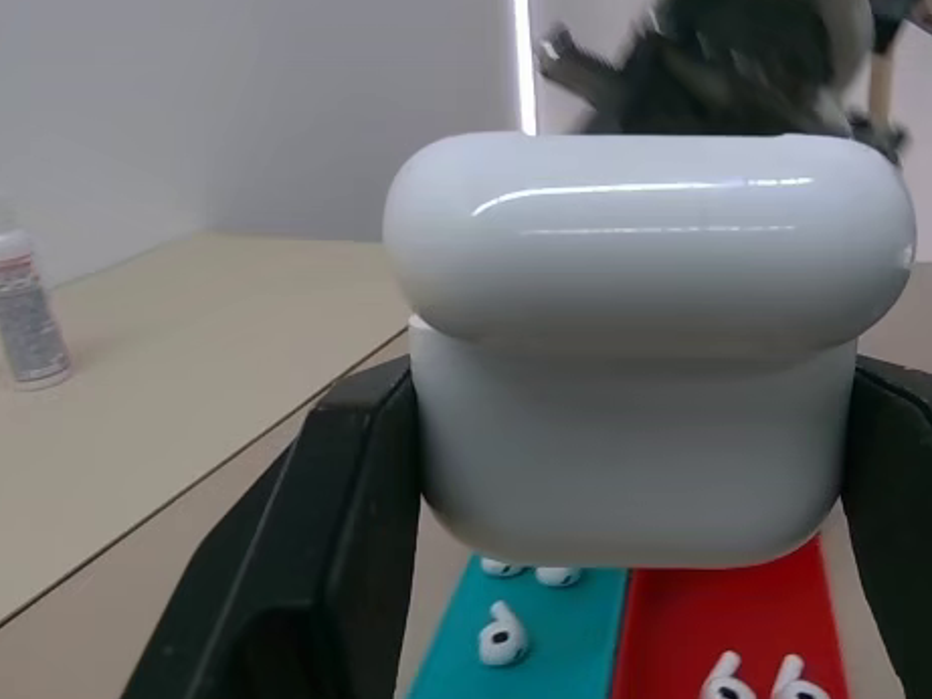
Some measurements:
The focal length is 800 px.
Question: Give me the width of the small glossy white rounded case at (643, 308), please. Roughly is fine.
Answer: 48 mm

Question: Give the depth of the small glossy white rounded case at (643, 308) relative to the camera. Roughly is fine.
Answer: 72 mm

